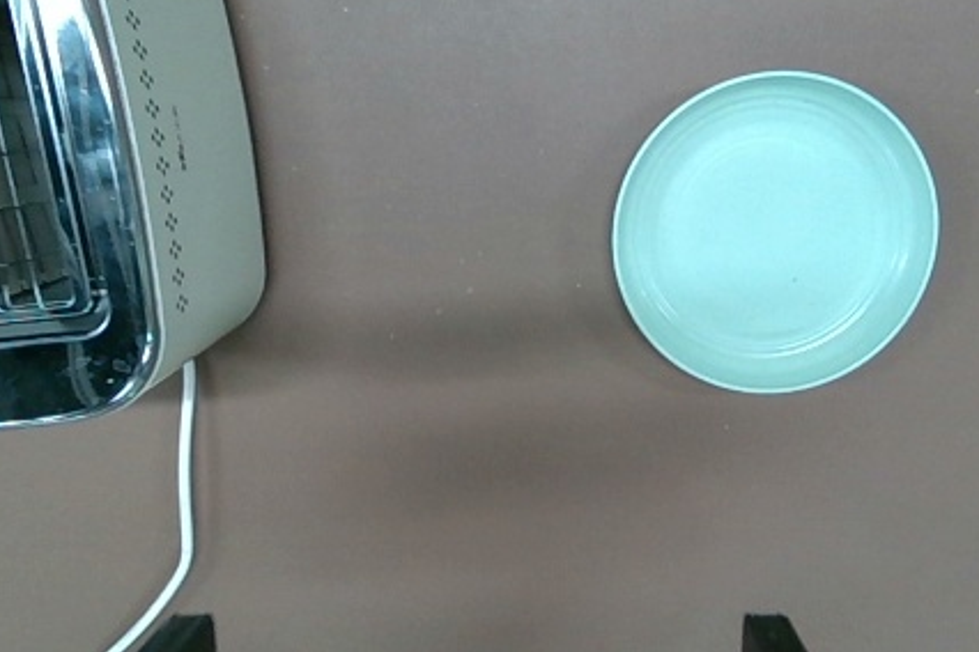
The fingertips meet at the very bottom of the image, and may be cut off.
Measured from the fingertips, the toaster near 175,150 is 13.4 inches away.
